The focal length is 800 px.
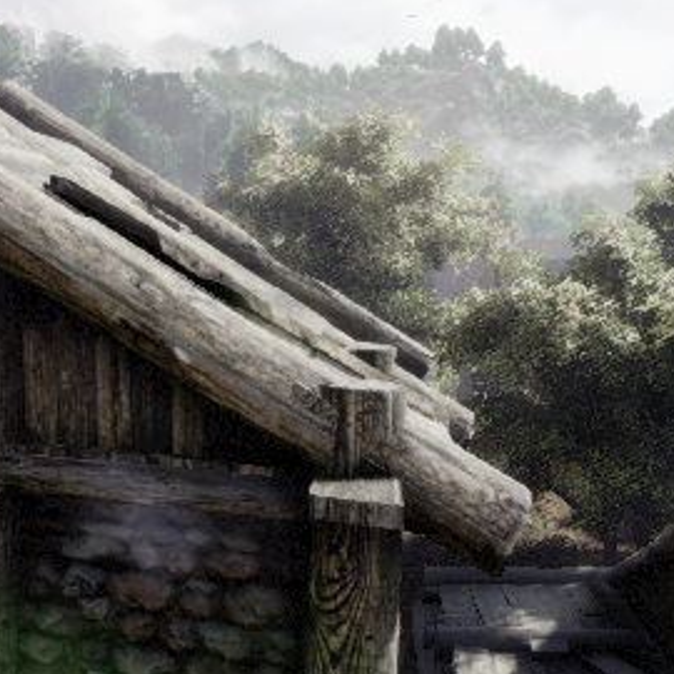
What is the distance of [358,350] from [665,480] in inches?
314

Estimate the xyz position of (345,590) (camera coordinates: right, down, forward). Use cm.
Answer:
(4, 148, 456)

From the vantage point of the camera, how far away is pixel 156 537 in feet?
15.7

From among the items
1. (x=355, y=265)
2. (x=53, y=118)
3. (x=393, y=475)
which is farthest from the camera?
(x=355, y=265)

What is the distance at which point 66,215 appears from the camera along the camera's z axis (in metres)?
4.75

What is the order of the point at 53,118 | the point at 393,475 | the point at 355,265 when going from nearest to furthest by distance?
the point at 393,475, the point at 53,118, the point at 355,265

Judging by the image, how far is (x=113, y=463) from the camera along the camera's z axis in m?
4.71

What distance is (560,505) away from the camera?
68.6 feet

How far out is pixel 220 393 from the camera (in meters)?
4.59

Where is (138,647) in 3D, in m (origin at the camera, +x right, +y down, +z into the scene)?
(-1.26, 1.97, 4.78)

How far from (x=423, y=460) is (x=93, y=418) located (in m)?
2.01

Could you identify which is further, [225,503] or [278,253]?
[278,253]

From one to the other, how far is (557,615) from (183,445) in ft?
24.6

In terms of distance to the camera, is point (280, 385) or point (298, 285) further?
point (298, 285)

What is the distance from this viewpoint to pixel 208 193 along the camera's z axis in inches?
1910

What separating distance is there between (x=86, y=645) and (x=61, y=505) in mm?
921

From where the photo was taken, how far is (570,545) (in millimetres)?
18578

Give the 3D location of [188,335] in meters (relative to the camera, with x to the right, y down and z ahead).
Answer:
(-0.88, 0.00, 4.59)

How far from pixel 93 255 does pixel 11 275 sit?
57 centimetres

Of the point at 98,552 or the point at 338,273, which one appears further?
the point at 338,273

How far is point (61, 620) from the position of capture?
4.81 meters

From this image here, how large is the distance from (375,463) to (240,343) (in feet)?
3.39

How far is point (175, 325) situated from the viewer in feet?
15.1
